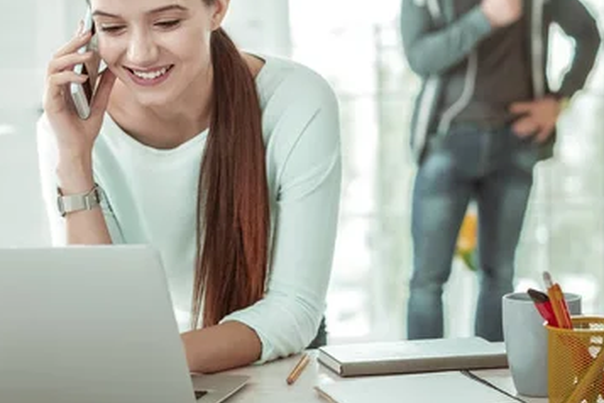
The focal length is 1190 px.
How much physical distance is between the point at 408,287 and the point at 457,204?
301 millimetres

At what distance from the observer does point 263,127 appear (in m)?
1.70

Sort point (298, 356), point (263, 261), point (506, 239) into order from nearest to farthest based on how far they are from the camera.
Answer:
point (298, 356) → point (263, 261) → point (506, 239)

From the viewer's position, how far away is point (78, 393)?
109 centimetres

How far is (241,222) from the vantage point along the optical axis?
1.67 meters

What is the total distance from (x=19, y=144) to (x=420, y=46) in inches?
51.9

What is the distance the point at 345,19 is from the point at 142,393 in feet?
9.69

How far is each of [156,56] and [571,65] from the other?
2.44 m

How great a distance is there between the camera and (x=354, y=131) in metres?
3.97

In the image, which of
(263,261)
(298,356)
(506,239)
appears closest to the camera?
(298,356)

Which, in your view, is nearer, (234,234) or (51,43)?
(234,234)

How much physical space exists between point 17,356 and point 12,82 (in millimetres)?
2807

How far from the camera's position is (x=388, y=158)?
3958 millimetres

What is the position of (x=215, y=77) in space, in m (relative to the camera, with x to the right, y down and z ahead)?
(-0.13, -0.18, 1.73)

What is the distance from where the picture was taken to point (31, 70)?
377cm

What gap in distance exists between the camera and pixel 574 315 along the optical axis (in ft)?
3.96

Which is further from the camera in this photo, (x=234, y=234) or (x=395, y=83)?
(x=395, y=83)

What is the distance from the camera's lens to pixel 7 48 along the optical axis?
376 cm

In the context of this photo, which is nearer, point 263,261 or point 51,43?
point 263,261

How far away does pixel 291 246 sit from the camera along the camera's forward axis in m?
1.55

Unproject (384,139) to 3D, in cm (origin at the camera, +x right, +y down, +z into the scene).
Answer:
(28, -21, 396)

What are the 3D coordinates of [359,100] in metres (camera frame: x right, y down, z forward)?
(0.19, -0.34, 3.94)

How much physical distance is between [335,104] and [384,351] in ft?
1.56
